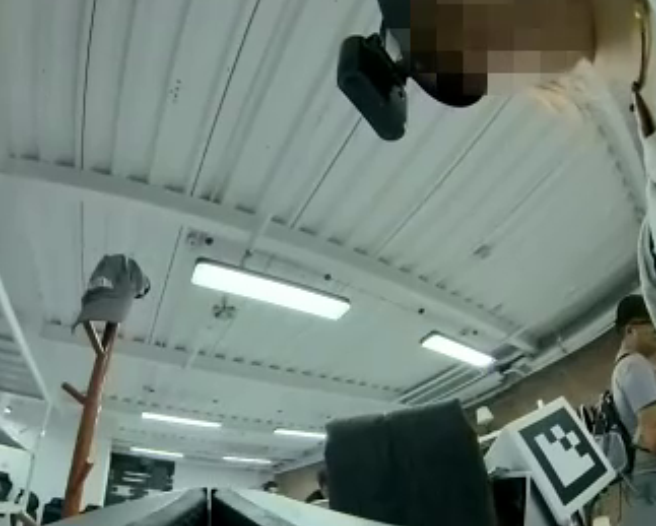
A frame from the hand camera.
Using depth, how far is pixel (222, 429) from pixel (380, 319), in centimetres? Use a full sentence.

The segment joining pixel (222, 429) and pixel (380, 319) has a length of 289.5 cm.

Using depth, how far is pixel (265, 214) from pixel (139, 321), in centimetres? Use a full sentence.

The segment joining pixel (265, 214) and pixel (139, 321) has a length of 175.3 cm.

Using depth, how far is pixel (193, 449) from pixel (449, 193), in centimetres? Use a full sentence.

The segment joining pixel (193, 449) and pixel (449, 193) has a length of 508.6 cm.

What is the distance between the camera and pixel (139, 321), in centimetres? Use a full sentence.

The z-distance from the camera to pixel (139, 321) is 258.5 cm.

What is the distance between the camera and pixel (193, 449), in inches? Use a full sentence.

Seen from the camera, pixel (193, 449) lies at a depth of 165.9 in.

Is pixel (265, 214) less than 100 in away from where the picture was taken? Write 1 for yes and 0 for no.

1

